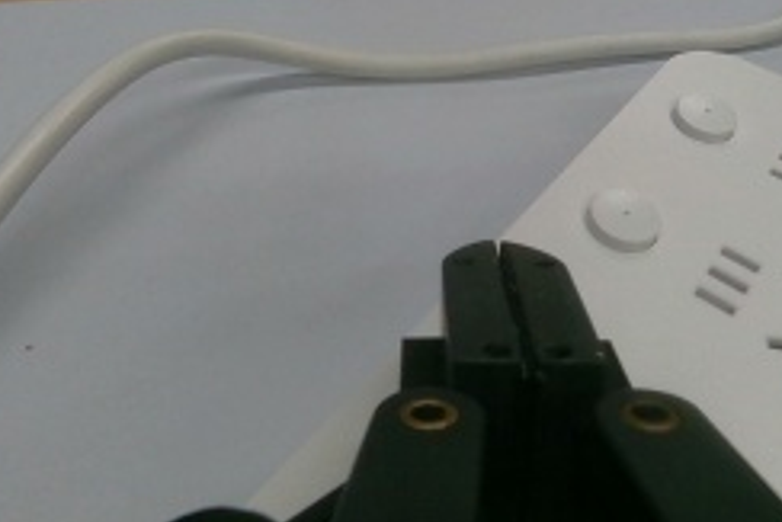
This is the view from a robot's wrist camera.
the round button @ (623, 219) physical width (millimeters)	14
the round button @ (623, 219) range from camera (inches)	5
